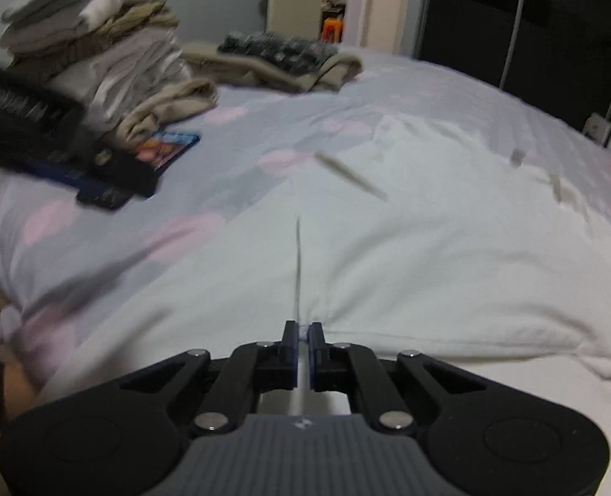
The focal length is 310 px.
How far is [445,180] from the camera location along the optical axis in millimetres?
345

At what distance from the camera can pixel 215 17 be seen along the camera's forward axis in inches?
59.52

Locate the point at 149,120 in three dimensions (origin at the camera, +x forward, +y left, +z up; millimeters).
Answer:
(367, 211, 175)

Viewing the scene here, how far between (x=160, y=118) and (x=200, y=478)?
44.5 cm

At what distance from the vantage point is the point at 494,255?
0.25m

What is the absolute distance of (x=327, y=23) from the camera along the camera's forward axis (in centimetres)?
320.1

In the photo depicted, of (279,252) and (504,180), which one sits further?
(504,180)

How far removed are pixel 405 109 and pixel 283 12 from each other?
189.0 cm

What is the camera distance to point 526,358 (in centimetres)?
18.0

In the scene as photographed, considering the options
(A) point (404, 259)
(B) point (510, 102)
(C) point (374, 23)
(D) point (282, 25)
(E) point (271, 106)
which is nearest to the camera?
(A) point (404, 259)

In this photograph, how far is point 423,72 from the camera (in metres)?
1.04

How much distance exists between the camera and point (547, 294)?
22.2 centimetres

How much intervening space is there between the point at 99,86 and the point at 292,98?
334mm

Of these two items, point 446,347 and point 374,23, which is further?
point 374,23

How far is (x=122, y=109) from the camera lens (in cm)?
33.2

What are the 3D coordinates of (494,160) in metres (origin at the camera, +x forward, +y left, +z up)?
(0.442, -0.313, 0.146)

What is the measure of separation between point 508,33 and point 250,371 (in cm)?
259.6

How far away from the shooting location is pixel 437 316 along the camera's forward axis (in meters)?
0.20

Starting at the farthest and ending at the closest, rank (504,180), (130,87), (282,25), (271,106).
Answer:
1. (282,25)
2. (271,106)
3. (504,180)
4. (130,87)

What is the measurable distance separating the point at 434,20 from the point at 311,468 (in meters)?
2.67

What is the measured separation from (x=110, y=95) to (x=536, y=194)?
24.39 inches

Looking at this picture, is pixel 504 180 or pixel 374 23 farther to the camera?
pixel 374 23

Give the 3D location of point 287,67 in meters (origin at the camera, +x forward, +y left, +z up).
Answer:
(0.530, 0.033, 0.343)
